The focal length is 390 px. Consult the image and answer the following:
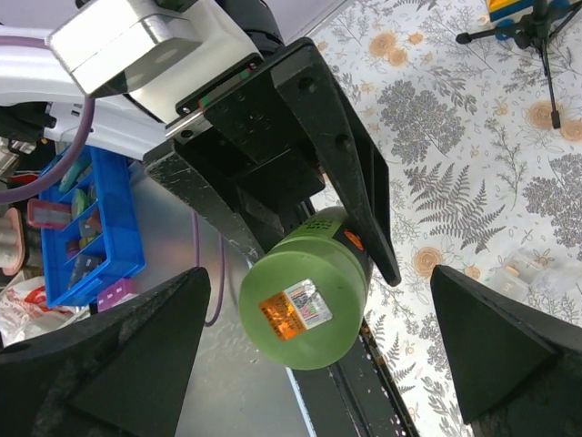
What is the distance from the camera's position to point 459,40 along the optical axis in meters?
0.554

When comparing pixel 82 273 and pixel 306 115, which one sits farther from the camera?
pixel 82 273

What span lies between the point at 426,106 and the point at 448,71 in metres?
0.061

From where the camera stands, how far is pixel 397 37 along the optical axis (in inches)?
24.49

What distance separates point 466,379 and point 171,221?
752 mm

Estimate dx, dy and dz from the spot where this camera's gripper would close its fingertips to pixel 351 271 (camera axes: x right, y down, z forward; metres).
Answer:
(0.012, 0.000, 0.000)

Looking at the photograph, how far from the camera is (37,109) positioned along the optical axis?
0.438 metres

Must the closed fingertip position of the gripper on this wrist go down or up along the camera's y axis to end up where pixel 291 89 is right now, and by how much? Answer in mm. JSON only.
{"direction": "up", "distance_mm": 76}

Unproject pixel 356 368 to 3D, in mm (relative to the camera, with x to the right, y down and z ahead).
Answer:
(91, 204, 528)

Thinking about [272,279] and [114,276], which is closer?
[272,279]

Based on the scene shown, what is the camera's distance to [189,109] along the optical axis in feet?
0.653

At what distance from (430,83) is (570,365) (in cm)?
58.0

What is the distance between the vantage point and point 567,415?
0.206 ft

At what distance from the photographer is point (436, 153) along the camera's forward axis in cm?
54.0

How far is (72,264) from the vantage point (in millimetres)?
859

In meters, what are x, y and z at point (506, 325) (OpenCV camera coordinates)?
(0.049, 0.024, 0.085)

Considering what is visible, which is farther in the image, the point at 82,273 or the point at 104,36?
the point at 82,273

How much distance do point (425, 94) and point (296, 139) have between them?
0.433 meters

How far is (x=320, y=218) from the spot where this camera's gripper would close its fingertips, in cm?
6.4

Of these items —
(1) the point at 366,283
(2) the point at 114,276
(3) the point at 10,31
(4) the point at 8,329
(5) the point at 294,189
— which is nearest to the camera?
(1) the point at 366,283

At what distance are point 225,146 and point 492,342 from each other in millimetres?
165

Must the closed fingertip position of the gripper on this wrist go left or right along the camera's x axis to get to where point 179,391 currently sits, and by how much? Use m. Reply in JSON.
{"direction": "left", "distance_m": 0.045}

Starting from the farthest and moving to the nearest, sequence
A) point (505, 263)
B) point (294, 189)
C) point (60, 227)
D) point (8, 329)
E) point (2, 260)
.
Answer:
point (2, 260) → point (8, 329) → point (60, 227) → point (505, 263) → point (294, 189)

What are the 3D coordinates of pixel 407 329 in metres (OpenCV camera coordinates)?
(0.154, 0.145, 0.504)

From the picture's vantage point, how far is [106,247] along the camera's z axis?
2.483 ft

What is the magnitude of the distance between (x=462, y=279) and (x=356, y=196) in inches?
3.19

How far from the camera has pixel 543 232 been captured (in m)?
0.444
